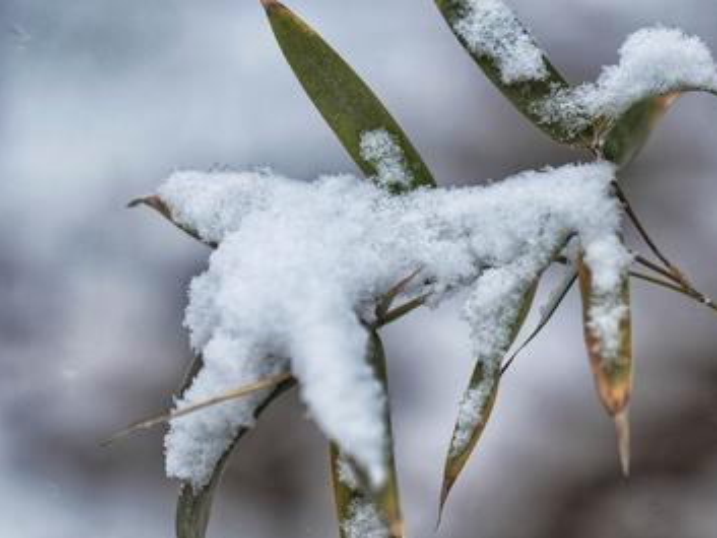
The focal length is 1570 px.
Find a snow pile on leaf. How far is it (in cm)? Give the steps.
Location: (348, 269)
Opposite edges: (193, 342), (612, 195)
Size in pixels = √((612 - 193)² + (342 - 195)²) = 444 px
Actual size ≈ 11.7 cm
Distance from the camera = focal length × actual size / size in pixels = 1570 × 11.7 / 444 = 41.4 cm
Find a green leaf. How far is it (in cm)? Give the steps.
Location: (482, 402)
Opposite edges: (439, 518), (535, 281)
Size in pixels = √((535 - 439)² + (518 - 281)²) = 256 px
Actual size ≈ 6.9 cm
Distance from the camera = focal length × actual size / size in pixels = 1570 × 6.9 / 256 = 42.3 cm
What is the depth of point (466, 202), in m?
0.43
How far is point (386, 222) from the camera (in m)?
0.43
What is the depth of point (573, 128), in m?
0.44
